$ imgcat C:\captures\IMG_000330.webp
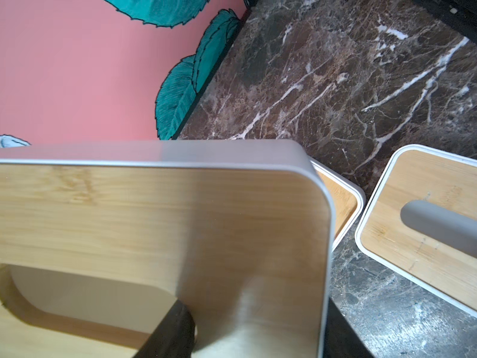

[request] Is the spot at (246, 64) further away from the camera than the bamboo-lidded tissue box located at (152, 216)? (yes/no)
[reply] Yes
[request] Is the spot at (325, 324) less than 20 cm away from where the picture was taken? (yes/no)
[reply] Yes
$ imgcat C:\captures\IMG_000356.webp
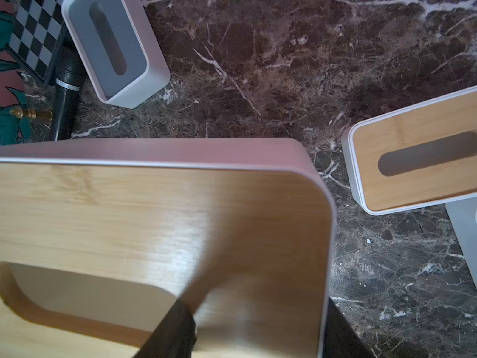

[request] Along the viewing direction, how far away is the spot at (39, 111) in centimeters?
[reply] 47.6
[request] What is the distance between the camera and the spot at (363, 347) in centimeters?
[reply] 5.8
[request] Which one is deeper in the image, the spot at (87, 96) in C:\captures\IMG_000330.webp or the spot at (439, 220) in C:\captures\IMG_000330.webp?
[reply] spot at (87, 96) in C:\captures\IMG_000330.webp
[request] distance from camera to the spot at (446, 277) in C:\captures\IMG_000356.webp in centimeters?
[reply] 30.1
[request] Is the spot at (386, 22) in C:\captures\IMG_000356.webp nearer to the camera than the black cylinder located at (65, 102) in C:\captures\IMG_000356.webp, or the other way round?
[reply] spot at (386, 22) in C:\captures\IMG_000356.webp
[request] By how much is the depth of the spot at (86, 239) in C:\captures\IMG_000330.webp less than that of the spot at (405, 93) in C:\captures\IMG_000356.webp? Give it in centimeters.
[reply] 20.7
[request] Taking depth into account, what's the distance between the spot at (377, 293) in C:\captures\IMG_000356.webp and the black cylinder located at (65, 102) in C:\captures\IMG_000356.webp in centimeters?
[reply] 70.8
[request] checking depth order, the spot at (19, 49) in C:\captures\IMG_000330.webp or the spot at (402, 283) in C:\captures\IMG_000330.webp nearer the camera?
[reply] spot at (402, 283) in C:\captures\IMG_000330.webp
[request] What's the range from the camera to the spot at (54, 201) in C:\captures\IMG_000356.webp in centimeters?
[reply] 8.5
